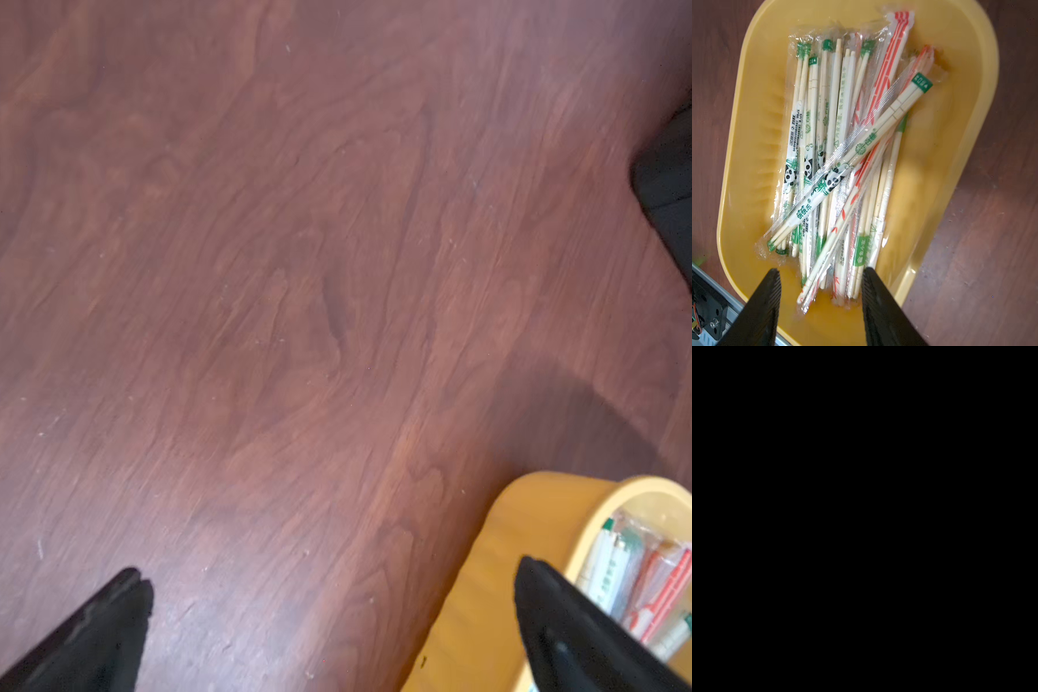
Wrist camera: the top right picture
Between the spot at (1011, 54) and the spot at (814, 299), the greater distance from the camera belongs to the spot at (814, 299).
Along the camera's viewing axis, the spot at (697, 88) is 22.5 cm out.
Between the spot at (772, 272) and the yellow tray at (747, 149), the more distant from the lens is the yellow tray at (747, 149).
The distance separating the spot at (814, 299) and the yellow tray at (747, 149) is roughly 14.6 cm.
The distance of the spot at (697, 88) from the spot at (1011, 54) is about 33.2 cm.
The z-distance from the camera to the spot at (807, 188) is 17.6 cm.
